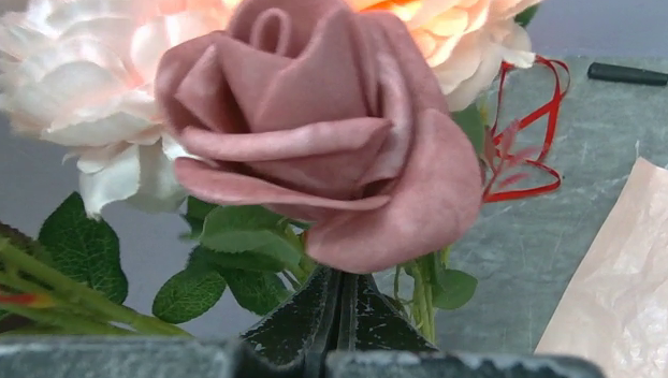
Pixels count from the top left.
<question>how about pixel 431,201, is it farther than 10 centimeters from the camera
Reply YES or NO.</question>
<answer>NO</answer>
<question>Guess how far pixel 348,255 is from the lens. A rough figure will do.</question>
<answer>Approximately 9 centimeters</answer>
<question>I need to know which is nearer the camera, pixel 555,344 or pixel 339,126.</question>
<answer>Pixel 339,126</answer>
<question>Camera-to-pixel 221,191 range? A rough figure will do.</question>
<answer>Approximately 9 centimeters</answer>
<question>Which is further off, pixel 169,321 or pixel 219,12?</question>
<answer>Pixel 169,321</answer>
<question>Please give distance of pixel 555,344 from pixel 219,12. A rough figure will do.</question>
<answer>Approximately 40 centimeters</answer>
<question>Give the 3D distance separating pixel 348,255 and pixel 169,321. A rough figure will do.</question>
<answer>Approximately 11 centimeters</answer>
